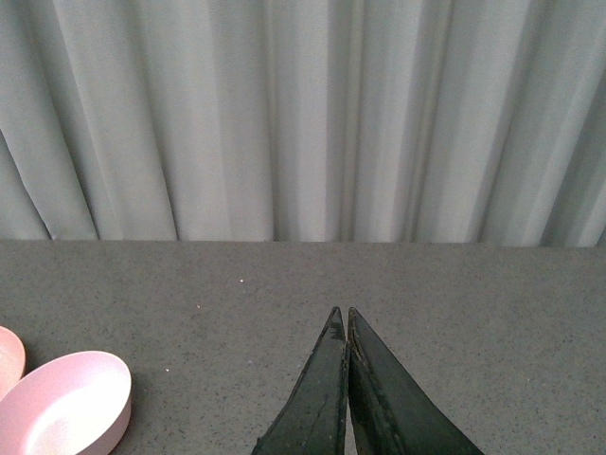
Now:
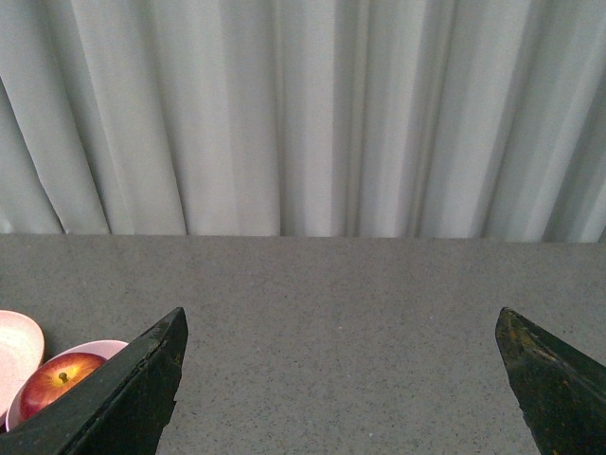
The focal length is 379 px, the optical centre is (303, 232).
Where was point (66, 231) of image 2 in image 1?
[53, 237]
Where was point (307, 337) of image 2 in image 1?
[300, 349]
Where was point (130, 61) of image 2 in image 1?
[115, 61]
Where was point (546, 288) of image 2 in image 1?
[545, 295]
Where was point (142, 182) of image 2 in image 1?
[130, 186]
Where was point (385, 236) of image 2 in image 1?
[381, 241]
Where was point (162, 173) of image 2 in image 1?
[151, 177]
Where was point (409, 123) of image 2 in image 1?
[405, 126]
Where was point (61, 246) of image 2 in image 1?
[46, 252]
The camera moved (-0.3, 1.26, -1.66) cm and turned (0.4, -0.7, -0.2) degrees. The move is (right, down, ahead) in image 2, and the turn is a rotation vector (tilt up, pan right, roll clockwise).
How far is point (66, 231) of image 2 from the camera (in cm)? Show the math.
Match in image 1: (53, 237)
Lens distortion: small
Corrected for the turn = (53, 237) rotated by (-0.4, 0.7, 0.2) degrees = (60, 239)
Disparity in y = 239 - 231 = 8 px, too small to triangulate
Estimated depth ≈ 70.0 cm
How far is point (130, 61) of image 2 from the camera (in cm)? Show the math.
Match in image 1: (115, 61)
Lens distortion: small
Corrected for the turn = (115, 61) rotated by (-0.4, 0.7, 0.2) degrees = (122, 65)
Disparity in x = 122 - 130 = -8 px, too small to triangulate
Estimated depth ≈ 53.3 cm
